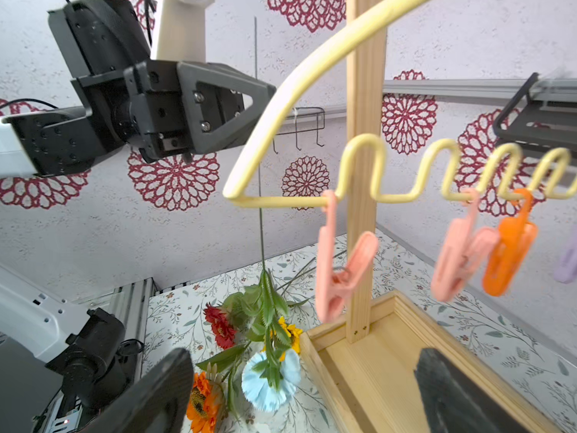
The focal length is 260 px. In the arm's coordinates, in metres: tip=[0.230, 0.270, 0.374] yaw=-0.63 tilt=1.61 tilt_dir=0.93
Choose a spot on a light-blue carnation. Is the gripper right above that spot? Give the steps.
Light-blue carnation: at (270, 384)
Going straight down, the gripper lands: below the image
Offset right in the image ≈ -0.062 m
Offset up in the image ≈ 0.158 m
Image right, in the arm's axes = (cos(yaw), sin(yaw)) = (cos(-0.63), sin(-0.63)) = (0.808, -0.589)
Image up, in the arm's axes = (-sin(yaw), cos(yaw)) = (0.589, 0.808)
Move = offset right × image right + offset up × image up = -0.062 × (0.808, -0.589) + 0.158 × (0.589, 0.808) = (0.043, 0.164) m
Target = tip + move = (0.230, 0.270) + (0.043, 0.164) = (0.273, 0.434) m
Length of the move = √(0.043² + 0.164²) = 0.170 m
Lined up (within 0.02 m)? 0.170 ≥ 0.02, so no
